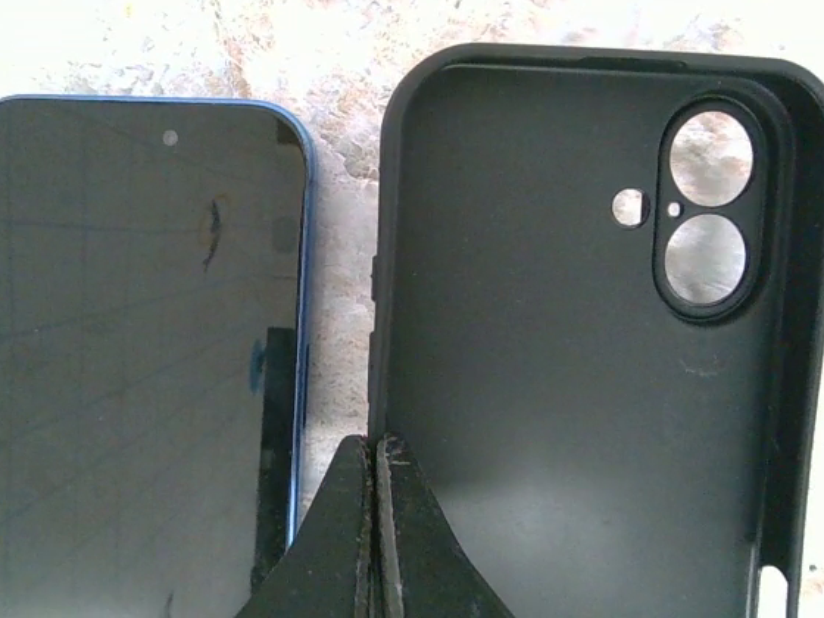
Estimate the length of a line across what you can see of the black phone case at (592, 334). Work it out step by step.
Real span ≈ 8.2 cm
Endpoints: (376, 323), (821, 347)
Apparent span = √((821 − 376)² + (347 − 323)²) = 446 px
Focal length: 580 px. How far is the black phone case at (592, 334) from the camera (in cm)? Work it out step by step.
Distance from the camera = focal length × real span ÷ apparent span = 580 × 8.2 ÷ 446 = 10.7 cm
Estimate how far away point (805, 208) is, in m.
0.105
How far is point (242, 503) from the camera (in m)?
0.111
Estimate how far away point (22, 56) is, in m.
0.125
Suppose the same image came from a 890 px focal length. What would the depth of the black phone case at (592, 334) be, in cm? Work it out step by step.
Distance from the camera = focal length × real span ÷ apparent span = 890 × 8.2 ÷ 446 = 16.4 cm
